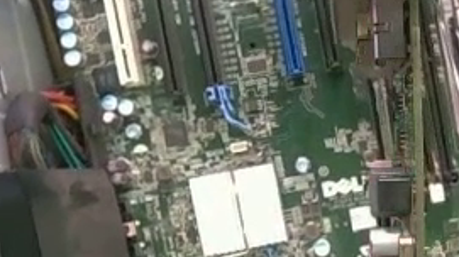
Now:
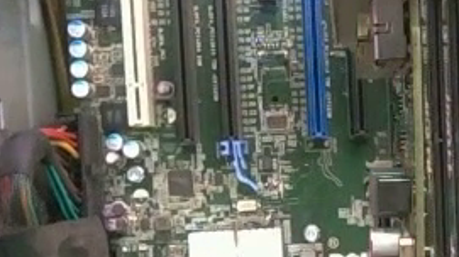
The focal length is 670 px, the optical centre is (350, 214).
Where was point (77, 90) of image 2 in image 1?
[69, 60]
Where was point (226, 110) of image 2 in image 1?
[208, 61]
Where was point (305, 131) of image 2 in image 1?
[284, 71]
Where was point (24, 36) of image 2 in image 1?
[14, 12]
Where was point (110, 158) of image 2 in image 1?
[108, 117]
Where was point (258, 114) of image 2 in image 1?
[238, 61]
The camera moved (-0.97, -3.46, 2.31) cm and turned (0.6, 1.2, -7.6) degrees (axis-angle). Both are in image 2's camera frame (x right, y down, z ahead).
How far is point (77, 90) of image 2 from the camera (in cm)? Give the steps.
In image 1: (69, 60)
Lens distortion: small
With the camera's turn undone = (69, 60) rotated by (-0.6, -1.2, 7.6) degrees = (76, 29)
Shift in y = 29 - 90 = -61 px
Pixels from centre = 29 - 214 = -185 px
Depth = (focal length · move down - pixels from centre · move ahead) / shift = (670 · (-3.46) - (-185) · 2.31) / (-61) = (-2318.2 - (-427.35)) / (-61) = -1890.85 / (-61) = 31.0 cm
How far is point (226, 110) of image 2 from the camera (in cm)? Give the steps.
In image 1: (208, 61)
Lens distortion: small
With the camera's turn undone = (208, 61) rotated by (-0.6, -1.2, 7.6) degrees = (215, 49)
Shift in y = 49 - 110 = -61 px
Pixels from centre = 49 - 214 = -165 px
Depth = (focal length · move down - pixels from centre · move ahead) / shift = (670 · (-3.46) - (-165) · 2.31) / (-61) = (-2318.2 - (-381.15)) / (-61) = -1937.05 / (-61) = 31.8 cm
